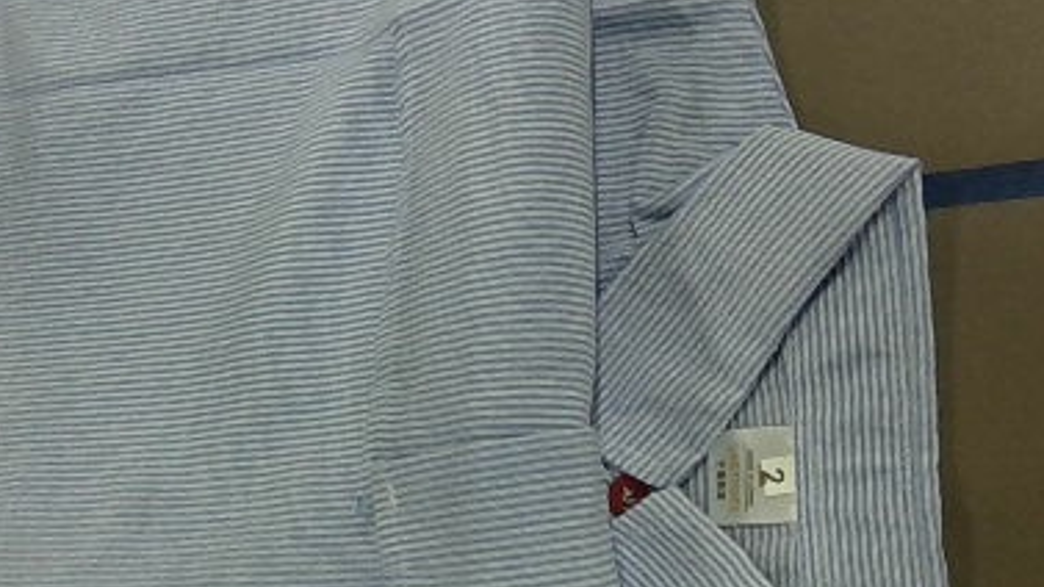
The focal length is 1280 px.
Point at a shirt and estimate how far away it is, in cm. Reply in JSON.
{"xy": [355, 200], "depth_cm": 39.8}
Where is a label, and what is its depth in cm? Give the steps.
Location: (749, 461)
Endpoints: (751, 430), (751, 524)
Size in pixels = 524 - 430 = 94 px
Actual size ≈ 2.5 cm
Distance = focal length · actual size / size in pixels = 1280 · 2.5 / 94 = 34.0 cm
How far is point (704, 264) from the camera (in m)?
0.35
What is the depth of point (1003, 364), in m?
0.33
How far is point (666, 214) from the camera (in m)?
0.36
